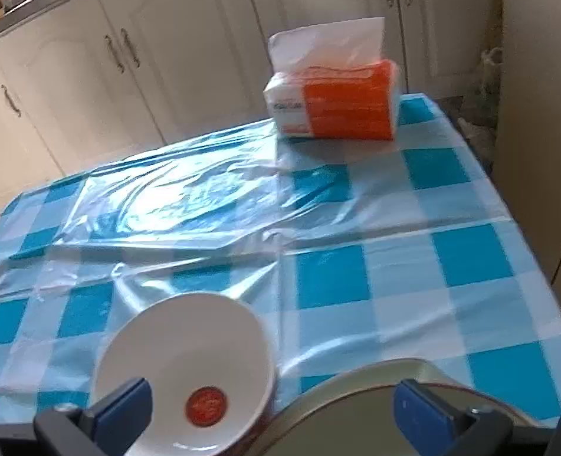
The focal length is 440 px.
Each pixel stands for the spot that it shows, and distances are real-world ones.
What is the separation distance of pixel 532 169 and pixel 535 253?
186mm

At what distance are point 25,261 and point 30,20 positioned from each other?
0.916 meters

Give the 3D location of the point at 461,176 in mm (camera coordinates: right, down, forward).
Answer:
(148, -45, 339)

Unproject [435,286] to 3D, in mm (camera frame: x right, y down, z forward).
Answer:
(100, 36, 270)

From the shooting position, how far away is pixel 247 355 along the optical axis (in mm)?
232

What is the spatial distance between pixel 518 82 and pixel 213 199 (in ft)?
2.329

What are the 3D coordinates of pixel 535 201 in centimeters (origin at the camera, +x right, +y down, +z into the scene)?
(52.6, -6.9, 80.5)

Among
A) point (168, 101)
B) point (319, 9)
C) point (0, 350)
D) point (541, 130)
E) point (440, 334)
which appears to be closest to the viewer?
point (440, 334)

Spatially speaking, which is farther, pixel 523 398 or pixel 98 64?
pixel 98 64

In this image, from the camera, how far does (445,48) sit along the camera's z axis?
3.648ft

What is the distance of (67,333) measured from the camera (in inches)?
12.12

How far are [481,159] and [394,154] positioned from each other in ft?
2.540

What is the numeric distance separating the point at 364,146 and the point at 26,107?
3.737 ft

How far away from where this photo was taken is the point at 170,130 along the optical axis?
48.70 inches

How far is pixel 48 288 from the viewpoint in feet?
1.156

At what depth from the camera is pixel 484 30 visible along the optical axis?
1.070 meters

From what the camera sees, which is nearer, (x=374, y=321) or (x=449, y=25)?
(x=374, y=321)

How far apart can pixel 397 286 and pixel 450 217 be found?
7.6cm

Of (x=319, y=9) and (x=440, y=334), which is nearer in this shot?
(x=440, y=334)

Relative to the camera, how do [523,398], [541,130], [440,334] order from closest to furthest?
1. [523,398]
2. [440,334]
3. [541,130]

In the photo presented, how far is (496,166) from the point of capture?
0.979 meters

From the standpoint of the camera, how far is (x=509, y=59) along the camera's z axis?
767mm

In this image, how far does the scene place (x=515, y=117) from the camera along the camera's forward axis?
816 millimetres
